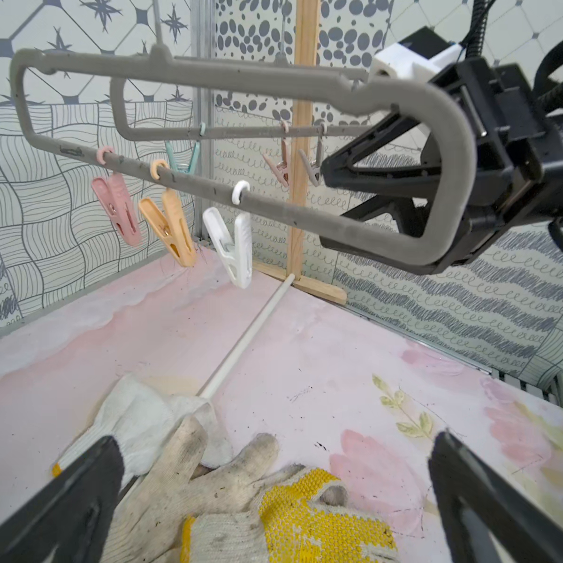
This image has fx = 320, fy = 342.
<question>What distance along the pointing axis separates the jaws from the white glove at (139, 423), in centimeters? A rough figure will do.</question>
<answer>16 cm</answer>
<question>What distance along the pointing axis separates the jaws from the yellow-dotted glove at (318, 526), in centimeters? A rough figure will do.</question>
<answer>9 cm</answer>
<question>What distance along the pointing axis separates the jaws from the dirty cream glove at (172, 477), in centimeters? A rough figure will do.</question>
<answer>11 cm</answer>
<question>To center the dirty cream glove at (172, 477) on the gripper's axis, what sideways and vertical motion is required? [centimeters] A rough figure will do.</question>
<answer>9 cm to the left, 19 cm down</answer>
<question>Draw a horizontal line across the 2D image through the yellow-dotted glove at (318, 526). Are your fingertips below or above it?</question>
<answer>above</answer>
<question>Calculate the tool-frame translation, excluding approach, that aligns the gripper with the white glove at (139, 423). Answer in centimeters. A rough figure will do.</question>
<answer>14 cm to the left, 18 cm down</answer>
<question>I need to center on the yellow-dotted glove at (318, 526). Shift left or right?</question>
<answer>right</answer>
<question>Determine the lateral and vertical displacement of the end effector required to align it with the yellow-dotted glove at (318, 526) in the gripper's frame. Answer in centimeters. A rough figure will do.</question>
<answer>4 cm to the right, 22 cm down</answer>
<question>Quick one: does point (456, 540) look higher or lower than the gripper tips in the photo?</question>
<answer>lower</answer>
